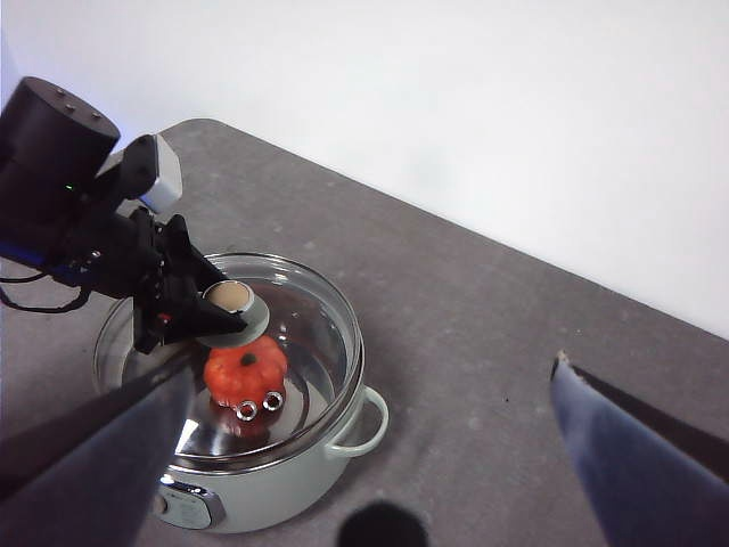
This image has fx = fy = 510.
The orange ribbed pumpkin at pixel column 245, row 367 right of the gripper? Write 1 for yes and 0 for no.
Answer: 0
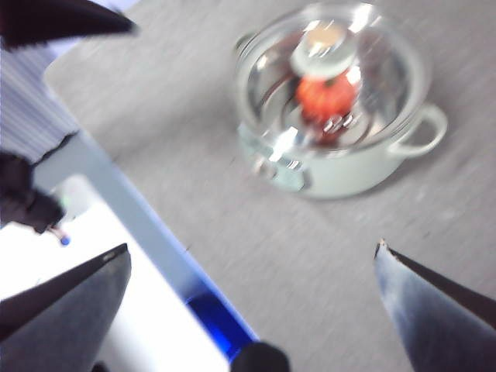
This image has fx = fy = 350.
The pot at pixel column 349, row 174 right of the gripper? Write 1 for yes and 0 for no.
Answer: 1
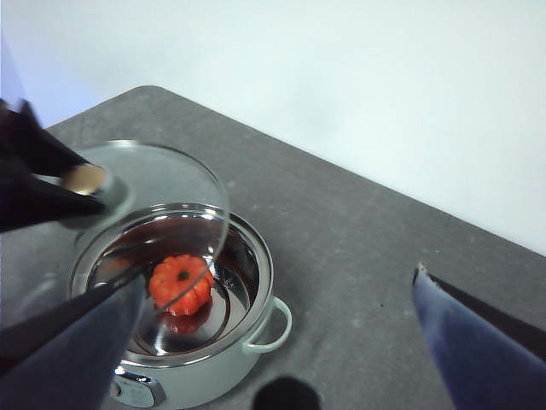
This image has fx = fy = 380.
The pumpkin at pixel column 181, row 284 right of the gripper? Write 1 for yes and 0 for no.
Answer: 0
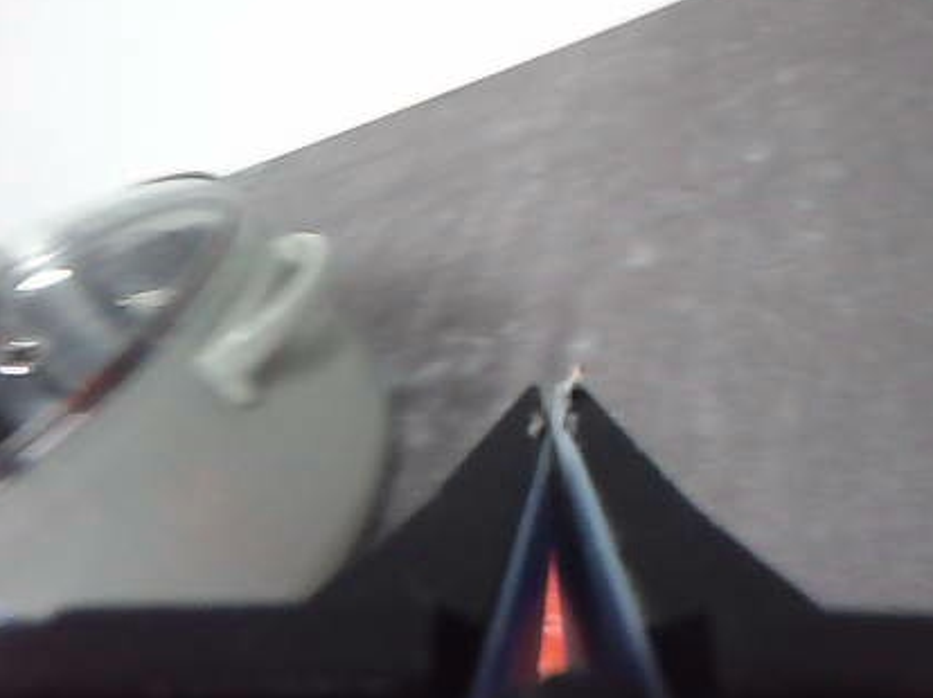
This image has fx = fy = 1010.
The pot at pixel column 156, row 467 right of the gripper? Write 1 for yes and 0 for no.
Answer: 0
